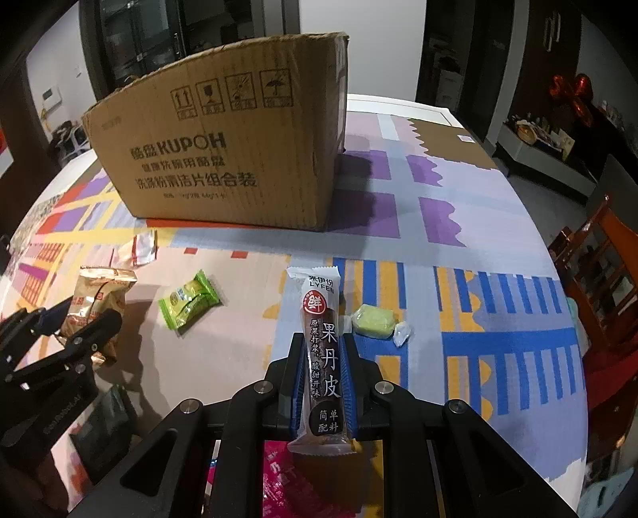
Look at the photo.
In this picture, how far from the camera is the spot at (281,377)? 8.0 cm
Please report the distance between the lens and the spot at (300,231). 20.5 cm
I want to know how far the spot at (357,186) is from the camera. 24.0 cm
